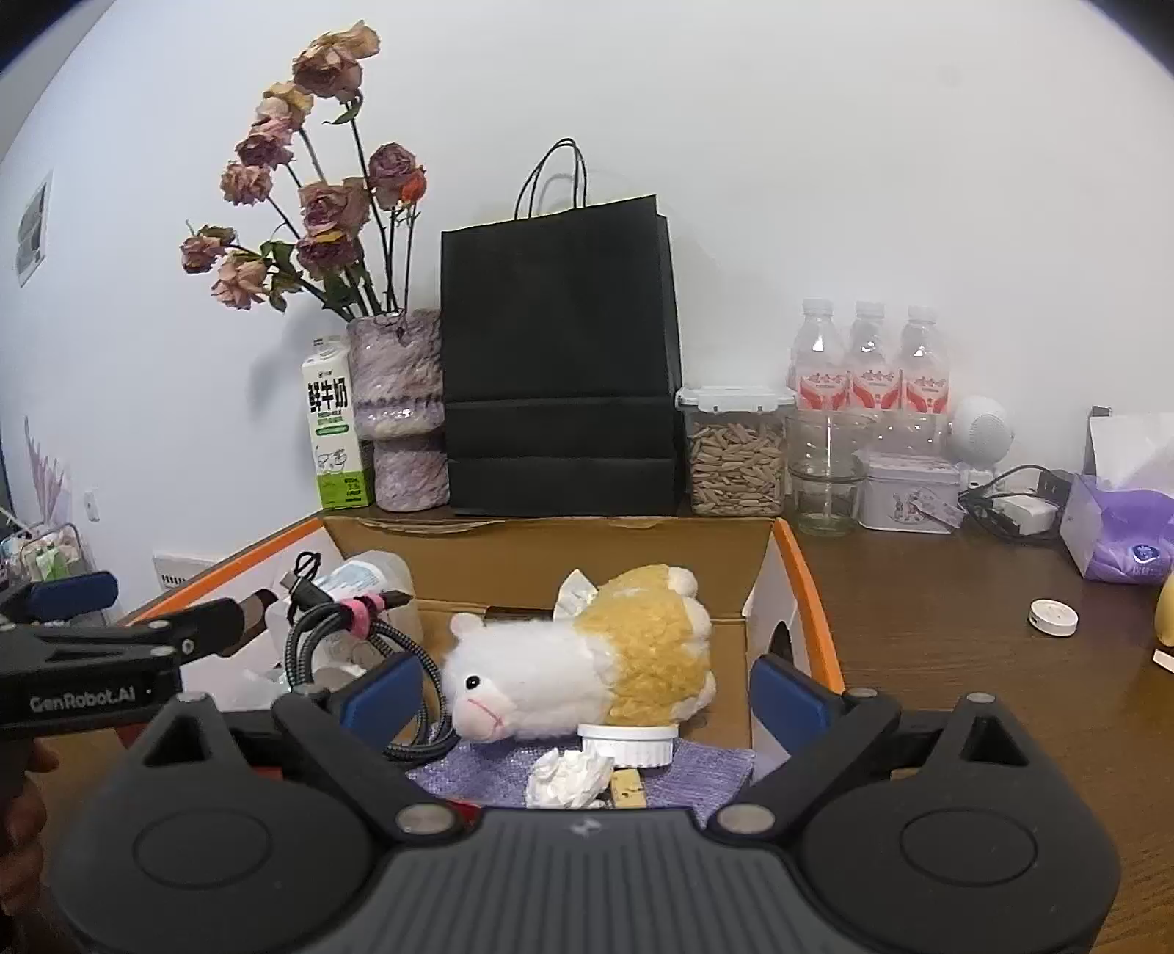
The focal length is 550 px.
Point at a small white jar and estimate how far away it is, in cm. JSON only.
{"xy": [628, 745], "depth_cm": 20.1}
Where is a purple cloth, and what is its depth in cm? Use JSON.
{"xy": [705, 767], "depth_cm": 20.7}
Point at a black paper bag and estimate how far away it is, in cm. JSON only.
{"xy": [562, 368], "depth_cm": 54.1}
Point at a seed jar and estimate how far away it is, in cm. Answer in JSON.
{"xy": [734, 456], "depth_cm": 52.4}
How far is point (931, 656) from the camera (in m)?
0.276
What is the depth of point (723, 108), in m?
0.491
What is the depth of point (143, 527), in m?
1.031
